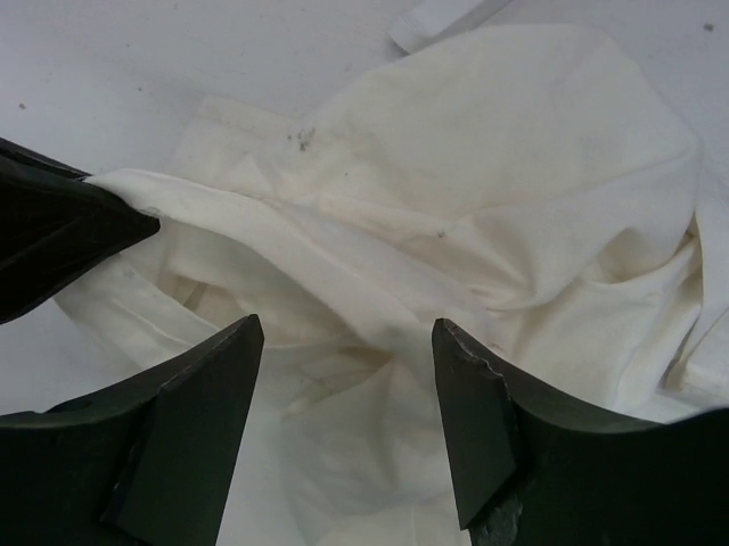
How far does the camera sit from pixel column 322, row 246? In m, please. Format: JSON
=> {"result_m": 0.18}
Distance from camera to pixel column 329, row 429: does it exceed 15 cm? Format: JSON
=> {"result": true}
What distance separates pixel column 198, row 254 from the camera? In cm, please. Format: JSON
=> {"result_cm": 22}
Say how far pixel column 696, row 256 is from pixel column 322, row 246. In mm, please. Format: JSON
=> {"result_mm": 194}
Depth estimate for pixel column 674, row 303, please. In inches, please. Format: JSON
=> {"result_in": 9}
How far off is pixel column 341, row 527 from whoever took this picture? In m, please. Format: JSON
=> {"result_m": 0.26}
